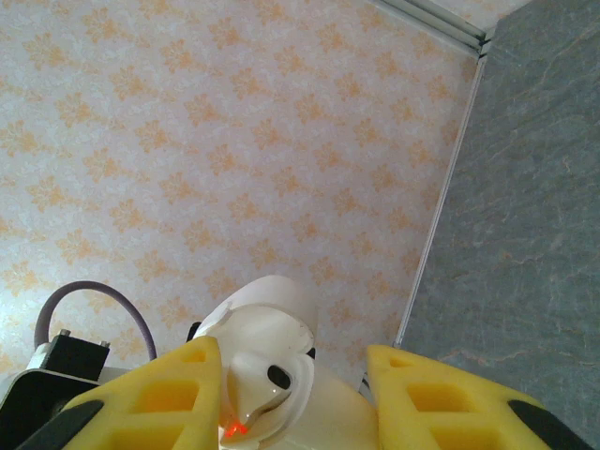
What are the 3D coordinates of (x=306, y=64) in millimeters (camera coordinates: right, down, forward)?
(4, -295, 682)

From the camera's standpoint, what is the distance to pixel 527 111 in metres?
0.55

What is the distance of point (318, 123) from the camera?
0.70m

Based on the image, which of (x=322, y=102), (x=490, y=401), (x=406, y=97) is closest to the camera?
(x=490, y=401)

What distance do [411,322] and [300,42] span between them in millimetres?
555

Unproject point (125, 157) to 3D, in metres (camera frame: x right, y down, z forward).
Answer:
(-0.300, -0.107, 0.613)

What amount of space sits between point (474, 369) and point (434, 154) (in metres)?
0.44

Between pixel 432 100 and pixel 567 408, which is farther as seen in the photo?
pixel 432 100

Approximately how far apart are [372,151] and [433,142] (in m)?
0.14

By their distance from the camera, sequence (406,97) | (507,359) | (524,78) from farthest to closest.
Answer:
(406,97), (524,78), (507,359)

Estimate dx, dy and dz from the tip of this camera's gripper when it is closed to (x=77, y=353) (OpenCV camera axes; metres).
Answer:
(-0.099, 0.022, 0.065)

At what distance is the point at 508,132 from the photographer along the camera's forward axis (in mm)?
574

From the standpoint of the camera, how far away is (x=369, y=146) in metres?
0.73

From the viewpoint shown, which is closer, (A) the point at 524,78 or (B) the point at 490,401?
(B) the point at 490,401

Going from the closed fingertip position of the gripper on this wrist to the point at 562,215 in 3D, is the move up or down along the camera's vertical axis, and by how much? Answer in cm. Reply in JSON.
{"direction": "up", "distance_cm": 4.4}

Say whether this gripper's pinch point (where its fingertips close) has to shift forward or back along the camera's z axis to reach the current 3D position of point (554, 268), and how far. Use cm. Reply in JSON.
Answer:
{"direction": "forward", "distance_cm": 34.4}

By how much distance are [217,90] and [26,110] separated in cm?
29.8

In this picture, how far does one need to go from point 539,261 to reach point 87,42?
0.74 metres

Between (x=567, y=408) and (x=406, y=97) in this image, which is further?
(x=406, y=97)

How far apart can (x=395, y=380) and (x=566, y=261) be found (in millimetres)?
459

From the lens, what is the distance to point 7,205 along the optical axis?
574 millimetres

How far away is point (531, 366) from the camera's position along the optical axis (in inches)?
16.95

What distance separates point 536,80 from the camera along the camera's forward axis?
0.55m

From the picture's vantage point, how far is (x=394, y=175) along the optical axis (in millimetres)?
747

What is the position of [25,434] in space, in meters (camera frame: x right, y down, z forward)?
(-0.099, 0.076, 0.130)

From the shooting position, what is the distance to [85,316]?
614 mm

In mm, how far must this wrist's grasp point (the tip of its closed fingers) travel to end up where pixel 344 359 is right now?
704
